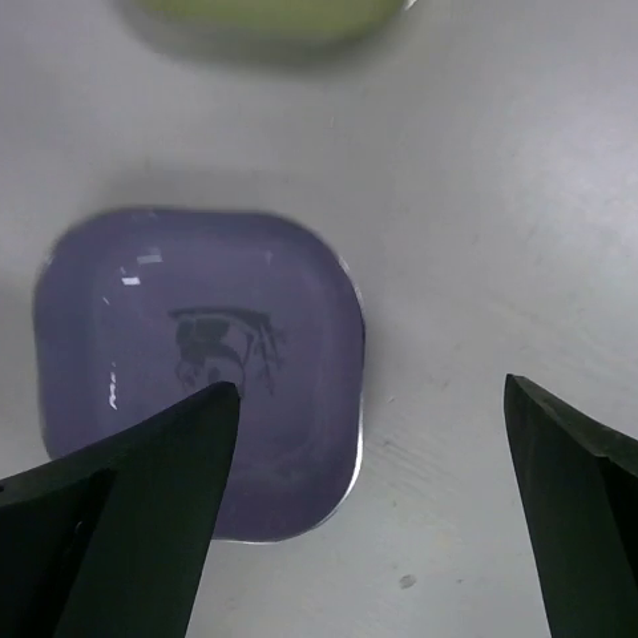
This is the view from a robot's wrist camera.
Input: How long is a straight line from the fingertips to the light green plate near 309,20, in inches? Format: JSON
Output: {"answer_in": 6.8}
